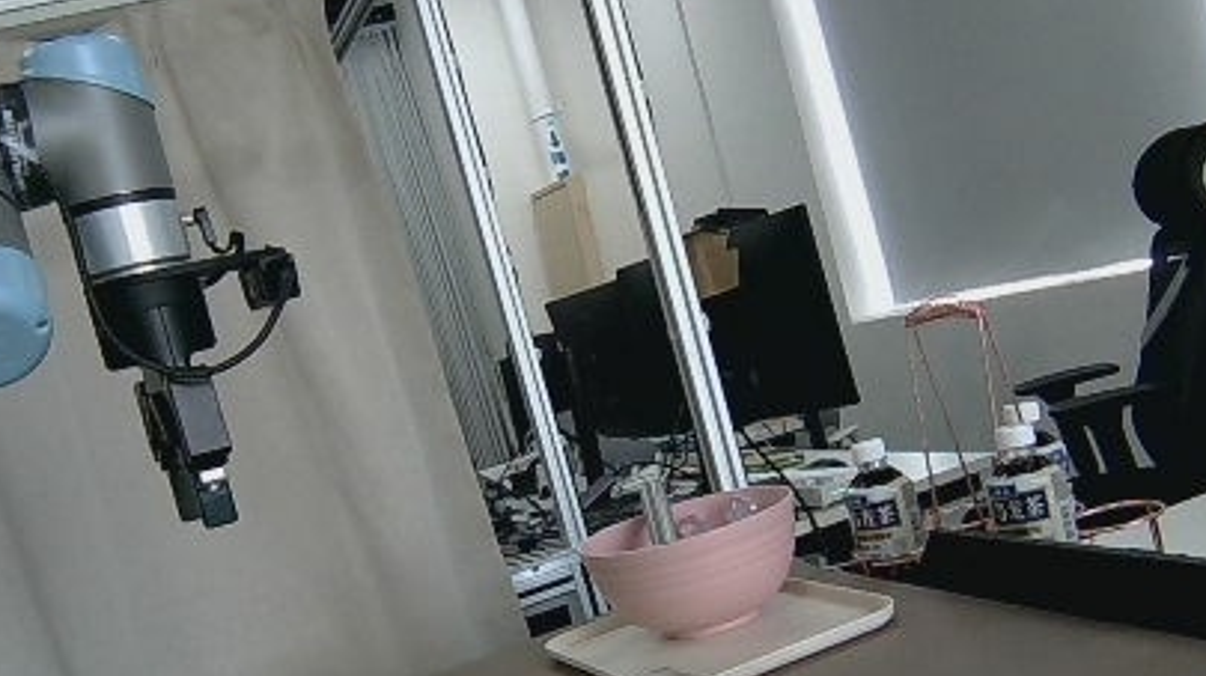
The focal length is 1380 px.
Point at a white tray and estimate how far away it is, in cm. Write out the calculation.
Pixel: (805, 617)
Opposite edges: (587, 672), (890, 608)
Size in pixels = sqrt((890 - 587)^2 + (672 - 608)^2) = 310 px
Physical size ≈ 25.4 cm
Distance from the camera = focal length * physical size / size in pixels = 1380 * 25.4 / 310 = 113.1 cm
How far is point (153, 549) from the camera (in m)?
1.854
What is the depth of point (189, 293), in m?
0.872
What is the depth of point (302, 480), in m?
1.904
